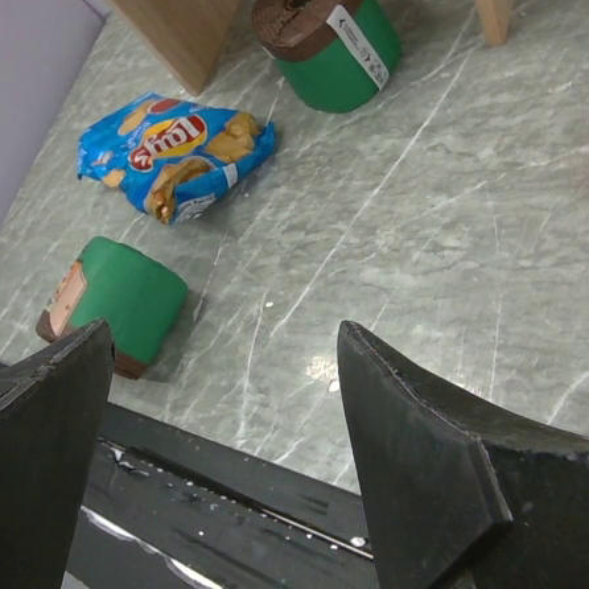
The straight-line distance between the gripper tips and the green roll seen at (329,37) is 40.4 cm.
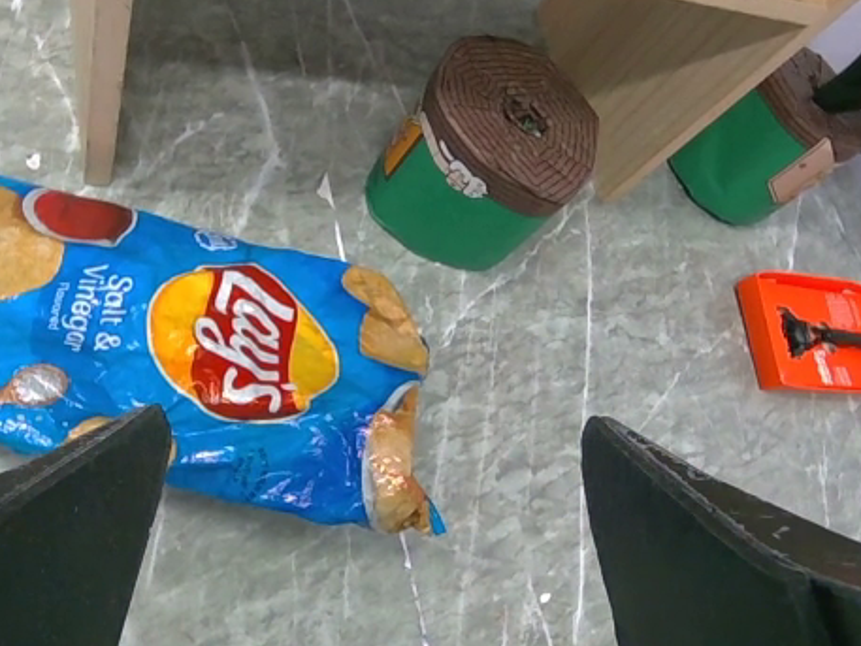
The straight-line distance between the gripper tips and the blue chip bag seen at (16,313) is 26.0 cm.
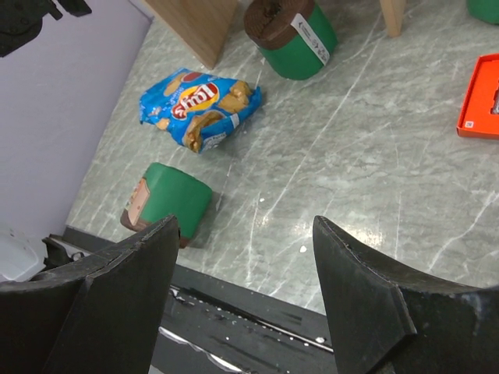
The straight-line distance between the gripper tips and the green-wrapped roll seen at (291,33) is 38.5 cm.
